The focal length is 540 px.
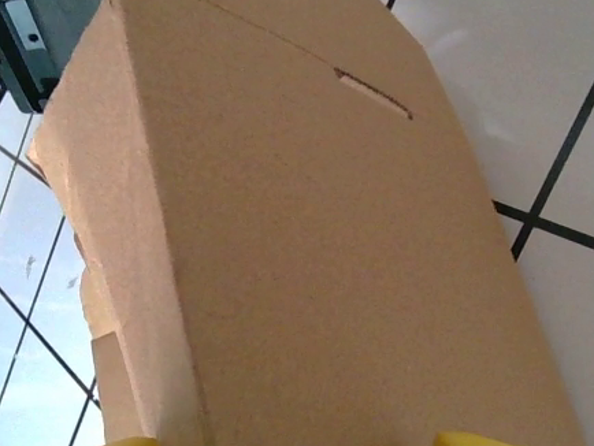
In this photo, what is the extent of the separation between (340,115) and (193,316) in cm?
7.1

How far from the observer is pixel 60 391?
14.08 inches

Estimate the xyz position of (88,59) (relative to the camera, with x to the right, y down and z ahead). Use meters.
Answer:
(-0.036, -0.028, 0.095)

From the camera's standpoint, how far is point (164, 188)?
3.07 inches

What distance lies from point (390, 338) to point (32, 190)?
1.310ft

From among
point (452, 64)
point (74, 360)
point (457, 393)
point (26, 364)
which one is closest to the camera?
point (457, 393)

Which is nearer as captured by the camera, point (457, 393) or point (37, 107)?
point (457, 393)

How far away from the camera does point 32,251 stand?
1.354 feet

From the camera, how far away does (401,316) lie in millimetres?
111

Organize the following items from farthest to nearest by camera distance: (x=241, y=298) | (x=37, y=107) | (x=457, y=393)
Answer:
(x=37, y=107)
(x=457, y=393)
(x=241, y=298)

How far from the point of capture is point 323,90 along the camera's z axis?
126mm

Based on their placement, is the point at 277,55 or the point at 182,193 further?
the point at 277,55

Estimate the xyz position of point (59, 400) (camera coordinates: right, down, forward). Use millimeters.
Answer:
(-163, 121, 357)

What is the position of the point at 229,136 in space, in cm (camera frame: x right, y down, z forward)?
(-1.2, -1.5, 9.3)

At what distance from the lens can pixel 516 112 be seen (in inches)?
8.33

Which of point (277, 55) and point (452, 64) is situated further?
point (452, 64)

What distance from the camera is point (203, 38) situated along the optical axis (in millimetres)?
99

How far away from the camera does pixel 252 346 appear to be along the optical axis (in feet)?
0.254

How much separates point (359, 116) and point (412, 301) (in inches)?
1.87

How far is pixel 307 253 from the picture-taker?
0.096 m

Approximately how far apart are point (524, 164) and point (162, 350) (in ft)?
0.557

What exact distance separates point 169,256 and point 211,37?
0.047 metres

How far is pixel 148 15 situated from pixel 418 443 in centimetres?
8.7
